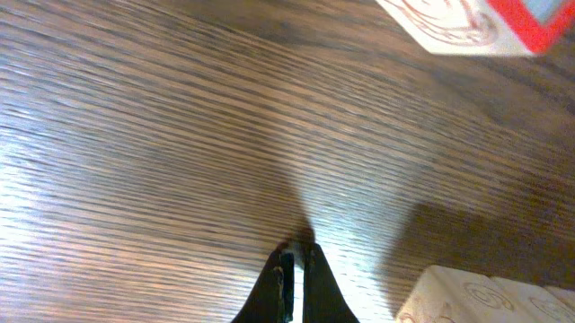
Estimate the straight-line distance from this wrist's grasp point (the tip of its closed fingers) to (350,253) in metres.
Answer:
0.023

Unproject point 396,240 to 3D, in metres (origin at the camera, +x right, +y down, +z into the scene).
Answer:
(0.038, 0.027, 0.101)

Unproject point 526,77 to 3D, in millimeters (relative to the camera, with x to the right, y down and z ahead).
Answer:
(72, -25, 87)

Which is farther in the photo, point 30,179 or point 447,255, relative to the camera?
point 447,255

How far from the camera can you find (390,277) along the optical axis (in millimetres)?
107

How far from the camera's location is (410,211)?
0.320 feet

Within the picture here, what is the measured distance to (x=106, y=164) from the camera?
3.02 inches

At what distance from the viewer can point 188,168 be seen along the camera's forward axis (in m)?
0.080

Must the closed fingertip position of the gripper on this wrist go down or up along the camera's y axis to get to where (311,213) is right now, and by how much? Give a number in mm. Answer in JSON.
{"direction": "up", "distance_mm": 17}

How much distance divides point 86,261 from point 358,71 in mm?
96

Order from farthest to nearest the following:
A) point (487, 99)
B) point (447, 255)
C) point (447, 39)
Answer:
1. point (447, 255)
2. point (487, 99)
3. point (447, 39)

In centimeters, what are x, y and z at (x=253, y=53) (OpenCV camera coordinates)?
(-0.9, -2.7, 7.3)

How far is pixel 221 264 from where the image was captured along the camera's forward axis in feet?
0.306

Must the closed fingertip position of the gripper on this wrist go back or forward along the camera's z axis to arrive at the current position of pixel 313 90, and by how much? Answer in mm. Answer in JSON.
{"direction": "back", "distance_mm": 17}

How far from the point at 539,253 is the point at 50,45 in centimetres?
17.3

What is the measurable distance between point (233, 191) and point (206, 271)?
3.0 cm

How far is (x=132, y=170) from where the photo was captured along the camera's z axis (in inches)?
3.08

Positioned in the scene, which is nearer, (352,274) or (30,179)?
(30,179)

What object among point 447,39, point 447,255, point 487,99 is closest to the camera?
point 447,39

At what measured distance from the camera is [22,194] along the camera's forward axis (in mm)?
76

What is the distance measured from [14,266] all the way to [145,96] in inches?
2.50

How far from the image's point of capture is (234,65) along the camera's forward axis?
73 mm

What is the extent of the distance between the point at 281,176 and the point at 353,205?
0.026m

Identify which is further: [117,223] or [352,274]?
[352,274]

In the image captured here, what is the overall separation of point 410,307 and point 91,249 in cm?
11.0

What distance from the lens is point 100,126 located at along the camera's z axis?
7.3cm

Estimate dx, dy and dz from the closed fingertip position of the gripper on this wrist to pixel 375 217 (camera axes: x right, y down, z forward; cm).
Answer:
(3.0, -1.5, 0.1)
